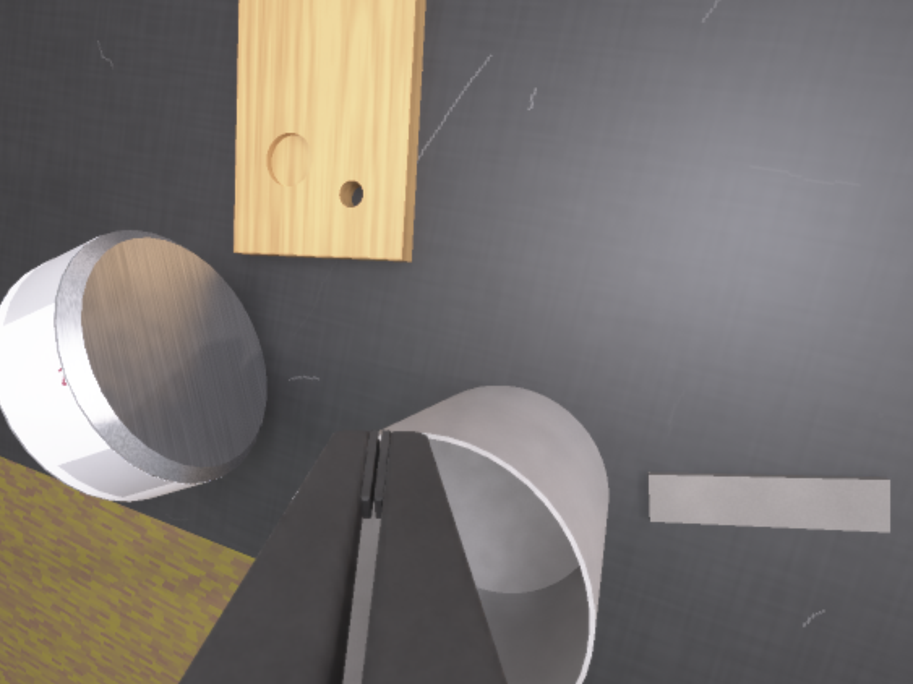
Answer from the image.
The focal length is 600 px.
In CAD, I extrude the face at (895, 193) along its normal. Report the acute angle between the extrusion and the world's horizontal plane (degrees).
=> 90
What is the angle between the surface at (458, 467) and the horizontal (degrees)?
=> 0
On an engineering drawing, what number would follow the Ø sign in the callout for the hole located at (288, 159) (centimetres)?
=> 2
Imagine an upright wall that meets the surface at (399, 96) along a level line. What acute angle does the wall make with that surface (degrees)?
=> 89
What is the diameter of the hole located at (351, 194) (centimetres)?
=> 1
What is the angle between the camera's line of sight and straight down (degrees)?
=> 17
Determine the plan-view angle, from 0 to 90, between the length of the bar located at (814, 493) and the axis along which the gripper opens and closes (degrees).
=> 5
